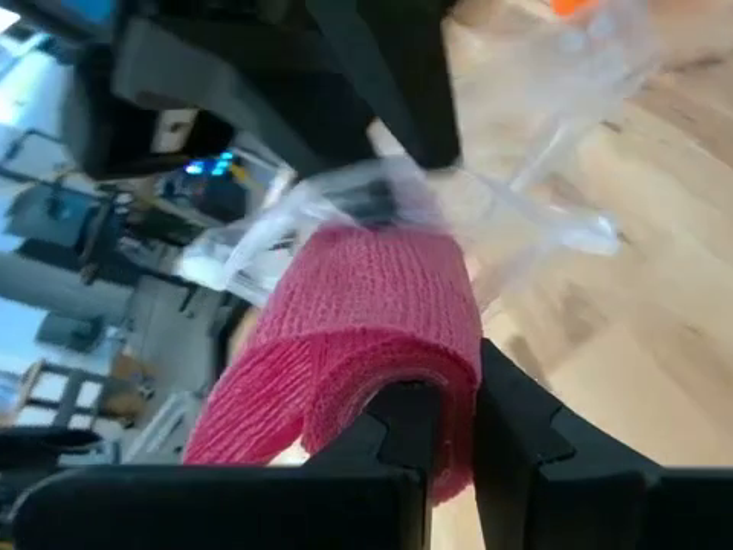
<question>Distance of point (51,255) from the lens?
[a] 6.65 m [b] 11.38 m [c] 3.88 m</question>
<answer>[c] 3.88 m</answer>
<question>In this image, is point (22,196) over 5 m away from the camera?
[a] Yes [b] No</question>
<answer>[b] No</answer>
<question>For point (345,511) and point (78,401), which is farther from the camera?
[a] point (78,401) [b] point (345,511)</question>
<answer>[a] point (78,401)</answer>
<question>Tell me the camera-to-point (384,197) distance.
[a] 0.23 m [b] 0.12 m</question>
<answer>[b] 0.12 m</answer>
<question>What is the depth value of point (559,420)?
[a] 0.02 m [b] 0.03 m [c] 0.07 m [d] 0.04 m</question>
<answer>[c] 0.07 m</answer>
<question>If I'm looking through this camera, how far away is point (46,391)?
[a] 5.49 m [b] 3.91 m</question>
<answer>[b] 3.91 m</answer>
